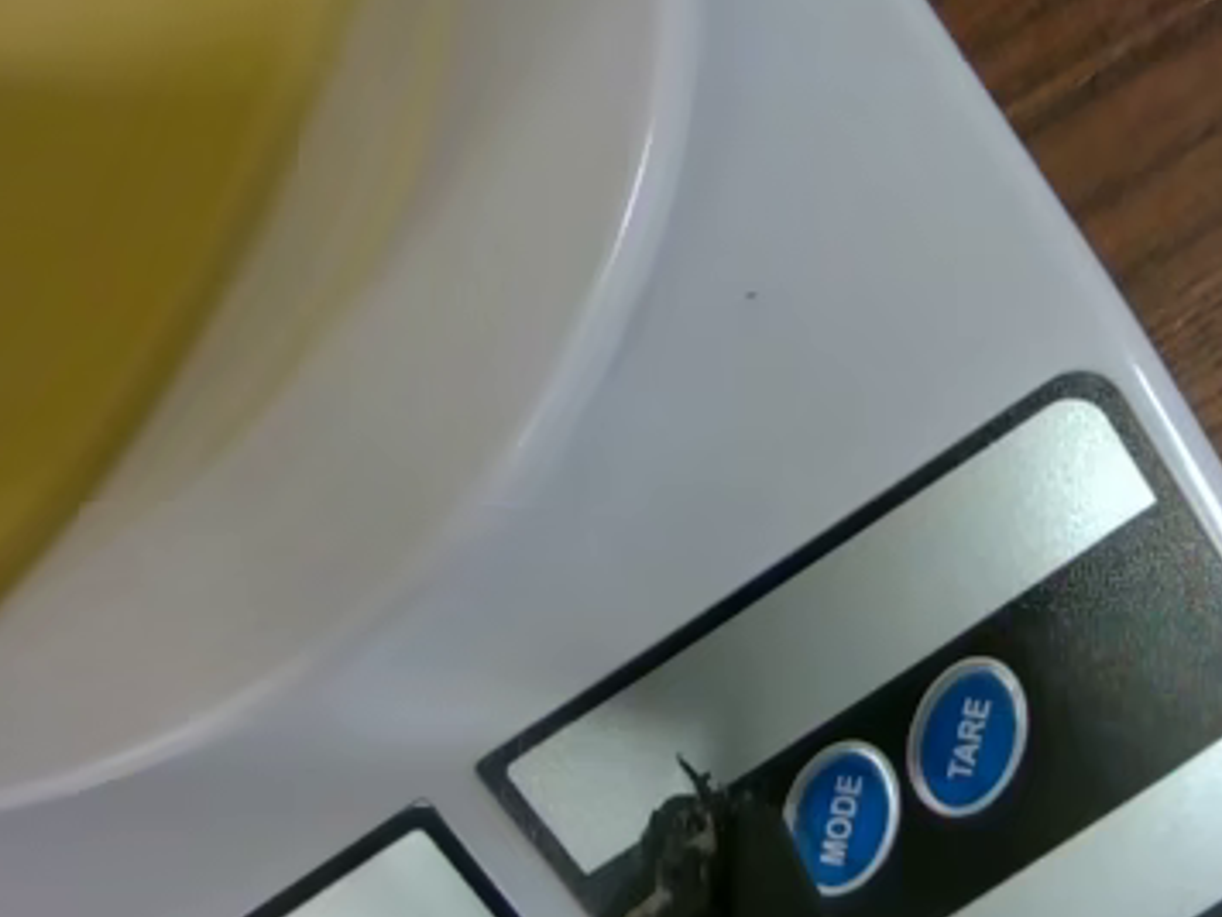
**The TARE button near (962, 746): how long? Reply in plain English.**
I'd put the TARE button near (962, 746) at 1.6 centimetres.

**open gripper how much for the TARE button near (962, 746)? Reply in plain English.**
1.1 centimetres or so.

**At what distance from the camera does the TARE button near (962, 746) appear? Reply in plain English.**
The TARE button near (962, 746) sits about 10.7 centimetres away.

